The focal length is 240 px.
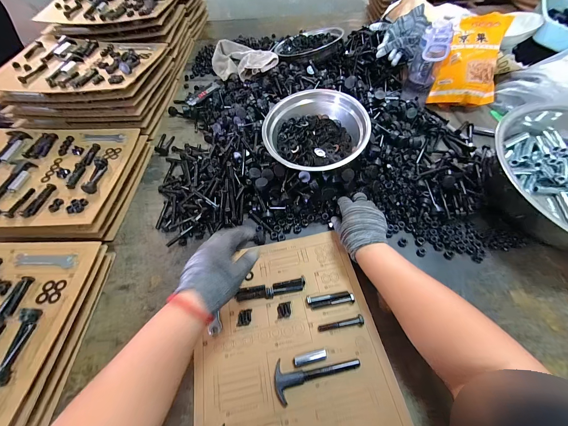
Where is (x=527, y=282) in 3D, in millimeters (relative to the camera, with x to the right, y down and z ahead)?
(444, 128, 442)

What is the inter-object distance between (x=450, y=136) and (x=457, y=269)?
15.15 inches

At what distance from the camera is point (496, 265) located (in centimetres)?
46.2

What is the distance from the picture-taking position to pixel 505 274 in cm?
45.1

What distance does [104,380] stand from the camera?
24.2cm

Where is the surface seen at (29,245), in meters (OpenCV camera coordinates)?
(-0.488, 0.062, 0.466)

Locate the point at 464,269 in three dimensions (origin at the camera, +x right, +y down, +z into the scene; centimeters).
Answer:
(34.3, 10.8, 46.2)

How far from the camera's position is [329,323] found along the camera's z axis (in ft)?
1.369

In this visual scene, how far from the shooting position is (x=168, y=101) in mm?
812

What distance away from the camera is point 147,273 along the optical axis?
1.588 feet

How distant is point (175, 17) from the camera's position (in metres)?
0.870

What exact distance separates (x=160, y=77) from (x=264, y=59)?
0.331 metres

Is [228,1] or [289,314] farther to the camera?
[228,1]

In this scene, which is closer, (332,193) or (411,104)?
(332,193)

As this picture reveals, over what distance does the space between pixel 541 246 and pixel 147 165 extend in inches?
35.35

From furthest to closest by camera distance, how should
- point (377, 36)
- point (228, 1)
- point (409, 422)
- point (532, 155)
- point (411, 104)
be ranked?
point (228, 1) > point (377, 36) > point (411, 104) > point (532, 155) > point (409, 422)

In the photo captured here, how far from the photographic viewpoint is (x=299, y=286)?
1.475 feet

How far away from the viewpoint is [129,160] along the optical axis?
59.9 cm

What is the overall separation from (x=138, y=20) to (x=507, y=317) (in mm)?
1221

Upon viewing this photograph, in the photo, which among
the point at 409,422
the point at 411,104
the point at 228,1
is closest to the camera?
the point at 409,422

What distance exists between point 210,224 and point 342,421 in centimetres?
40.9

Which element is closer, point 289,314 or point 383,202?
point 289,314

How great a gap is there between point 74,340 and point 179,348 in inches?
10.87
